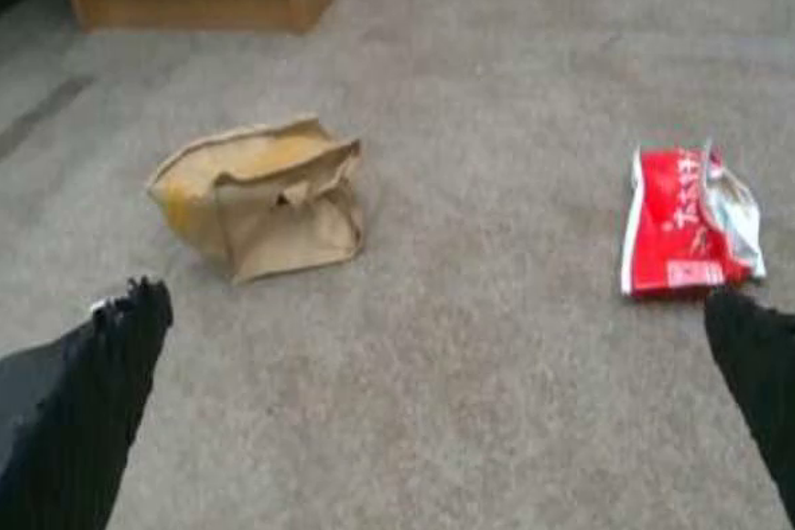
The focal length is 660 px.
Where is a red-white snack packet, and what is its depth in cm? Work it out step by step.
Position in the image: (686, 221)
Edges: (626, 223), (760, 218)
Span in pixels = sqrt((760 - 626)^2 + (223 - 218)^2) = 134 px
True span: about 10.3 cm
Distance = focal length * true span / span in pixels = 660 * 10.3 / 134 = 50.7 cm
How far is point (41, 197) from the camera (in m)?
0.72
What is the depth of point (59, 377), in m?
0.09
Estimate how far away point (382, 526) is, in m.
0.41
